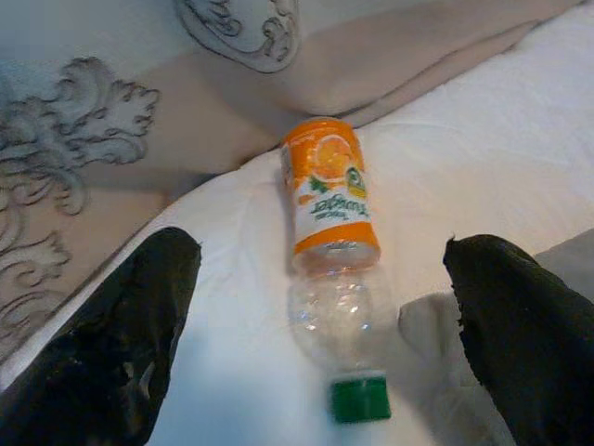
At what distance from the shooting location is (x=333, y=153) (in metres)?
0.253

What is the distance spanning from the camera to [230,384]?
21.6cm

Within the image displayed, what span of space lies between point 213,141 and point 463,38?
301 mm

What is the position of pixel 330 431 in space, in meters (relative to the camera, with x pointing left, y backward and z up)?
(-0.019, -0.208, -0.115)

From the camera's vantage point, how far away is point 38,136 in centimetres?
18.3

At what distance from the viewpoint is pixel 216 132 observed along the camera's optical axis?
267 millimetres

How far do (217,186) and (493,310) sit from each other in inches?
9.72

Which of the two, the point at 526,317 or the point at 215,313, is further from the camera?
the point at 215,313

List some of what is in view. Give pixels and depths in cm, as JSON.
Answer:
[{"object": "green cap", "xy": [359, 397], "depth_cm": 20.6}, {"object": "small plastic bottle", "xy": [333, 241], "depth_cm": 22.5}]

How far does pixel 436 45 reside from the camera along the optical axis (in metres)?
0.376

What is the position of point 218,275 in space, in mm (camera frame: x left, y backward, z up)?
(52, -251, -36)

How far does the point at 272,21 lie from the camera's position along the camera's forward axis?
0.756 feet

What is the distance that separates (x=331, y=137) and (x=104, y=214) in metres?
0.157

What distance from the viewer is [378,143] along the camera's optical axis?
1.094 feet

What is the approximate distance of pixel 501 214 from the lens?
1.009 feet

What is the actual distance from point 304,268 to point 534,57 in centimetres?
41.7

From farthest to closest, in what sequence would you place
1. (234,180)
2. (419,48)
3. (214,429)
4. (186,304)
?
(419,48) → (234,180) → (214,429) → (186,304)

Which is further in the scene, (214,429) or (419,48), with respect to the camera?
(419,48)
